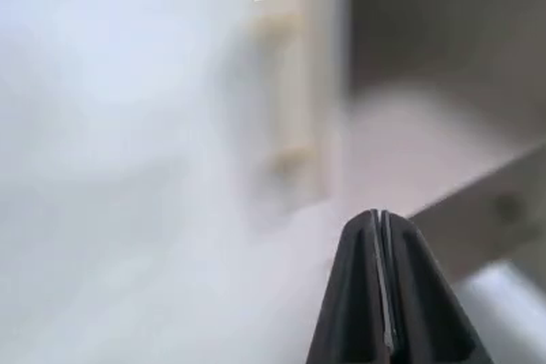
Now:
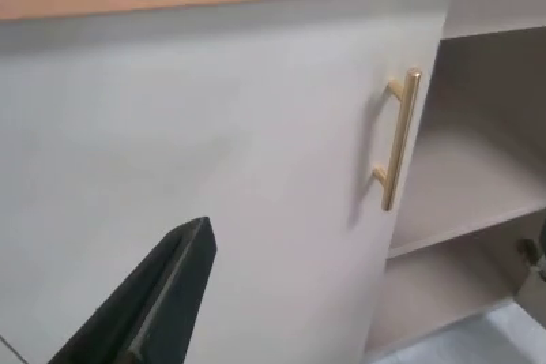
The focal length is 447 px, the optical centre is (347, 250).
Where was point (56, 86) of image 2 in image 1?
out of view
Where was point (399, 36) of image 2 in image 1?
out of view
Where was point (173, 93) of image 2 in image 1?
out of view
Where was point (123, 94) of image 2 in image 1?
out of view
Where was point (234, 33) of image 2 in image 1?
out of view
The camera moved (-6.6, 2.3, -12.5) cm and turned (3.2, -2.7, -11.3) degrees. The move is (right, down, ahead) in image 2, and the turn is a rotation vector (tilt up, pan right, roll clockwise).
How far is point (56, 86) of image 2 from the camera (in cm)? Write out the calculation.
Same point in image 1: out of view, so can't triangulate
Depth by eye ≈ 26.7 cm
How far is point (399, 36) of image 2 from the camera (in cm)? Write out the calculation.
Same point in image 1: out of view, so can't triangulate
Depth by eye ≈ 34.9 cm
